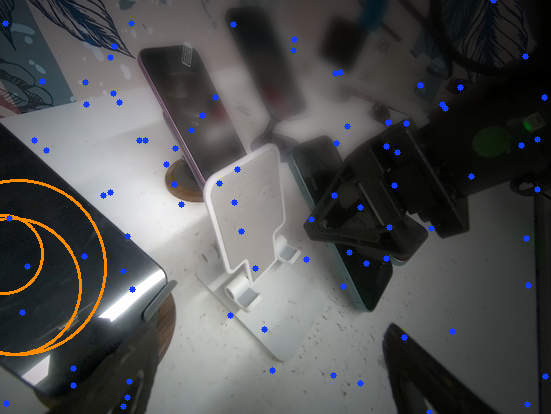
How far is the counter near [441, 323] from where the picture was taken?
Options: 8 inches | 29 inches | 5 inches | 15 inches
8 inches
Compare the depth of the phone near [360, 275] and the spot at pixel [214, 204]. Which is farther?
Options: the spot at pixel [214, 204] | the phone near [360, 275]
the phone near [360, 275]
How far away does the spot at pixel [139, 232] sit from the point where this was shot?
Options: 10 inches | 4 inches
10 inches
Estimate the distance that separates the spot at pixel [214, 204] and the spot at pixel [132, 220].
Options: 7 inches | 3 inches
7 inches
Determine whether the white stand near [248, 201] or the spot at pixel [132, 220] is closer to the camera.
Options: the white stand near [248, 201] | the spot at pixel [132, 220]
the white stand near [248, 201]
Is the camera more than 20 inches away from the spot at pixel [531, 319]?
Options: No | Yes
No
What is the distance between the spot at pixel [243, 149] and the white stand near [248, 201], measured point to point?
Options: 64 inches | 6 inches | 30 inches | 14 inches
6 inches
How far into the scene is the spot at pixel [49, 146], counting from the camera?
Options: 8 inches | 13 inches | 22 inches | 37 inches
13 inches
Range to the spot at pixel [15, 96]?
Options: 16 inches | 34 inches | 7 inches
16 inches
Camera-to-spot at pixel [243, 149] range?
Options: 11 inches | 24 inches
11 inches
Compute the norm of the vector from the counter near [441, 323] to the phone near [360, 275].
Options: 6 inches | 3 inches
3 inches
